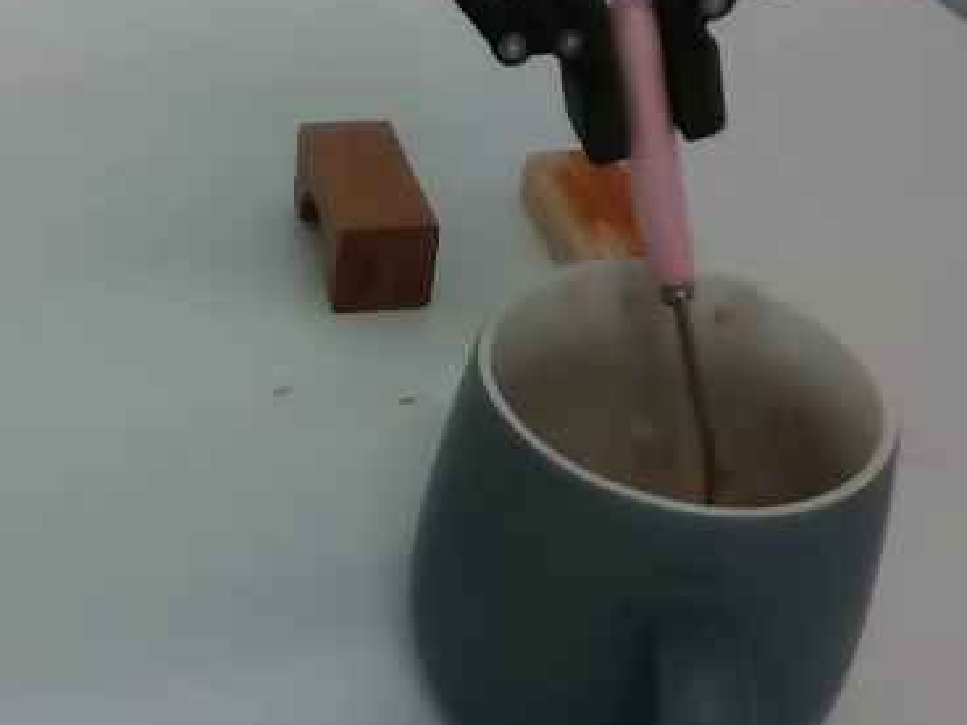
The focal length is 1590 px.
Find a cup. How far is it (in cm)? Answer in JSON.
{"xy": [634, 647], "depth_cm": 29.0}
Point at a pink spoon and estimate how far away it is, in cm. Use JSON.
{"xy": [658, 177], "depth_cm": 31.1}
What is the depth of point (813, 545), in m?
0.287
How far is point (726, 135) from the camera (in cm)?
55.8
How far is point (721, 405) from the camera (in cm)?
34.7
